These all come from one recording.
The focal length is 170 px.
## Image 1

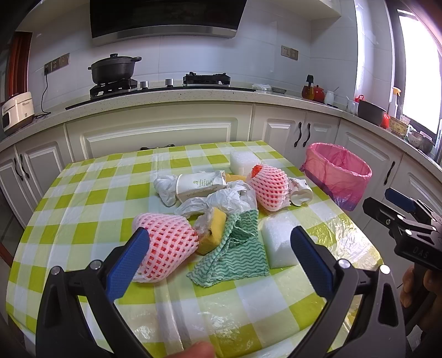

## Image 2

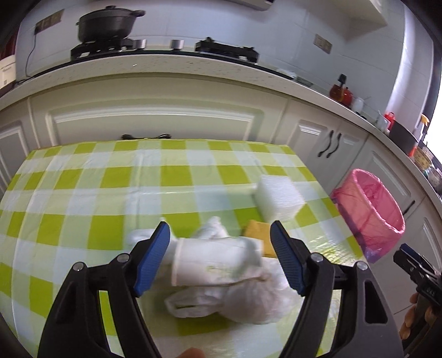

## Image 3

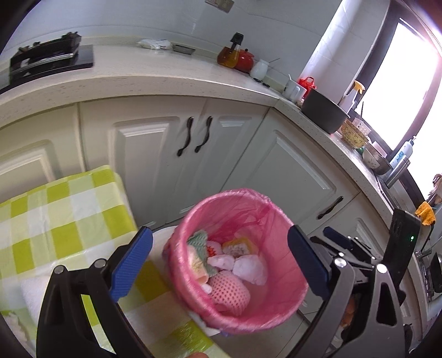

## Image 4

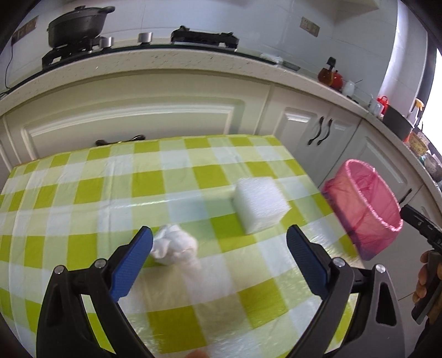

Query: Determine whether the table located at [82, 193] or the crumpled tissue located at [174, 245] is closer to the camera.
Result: the crumpled tissue
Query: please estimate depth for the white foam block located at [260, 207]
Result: 22 centimeters
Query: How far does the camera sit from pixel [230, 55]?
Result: 27 centimeters
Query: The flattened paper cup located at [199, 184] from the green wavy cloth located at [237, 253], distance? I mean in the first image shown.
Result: 14 centimeters
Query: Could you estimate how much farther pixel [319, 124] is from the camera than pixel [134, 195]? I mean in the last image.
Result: 28 centimeters
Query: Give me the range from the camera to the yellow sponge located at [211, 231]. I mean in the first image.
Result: 22 centimeters
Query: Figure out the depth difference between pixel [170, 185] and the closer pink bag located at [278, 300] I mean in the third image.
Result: 33 centimeters
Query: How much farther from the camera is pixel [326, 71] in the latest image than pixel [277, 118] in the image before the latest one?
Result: 9 centimeters
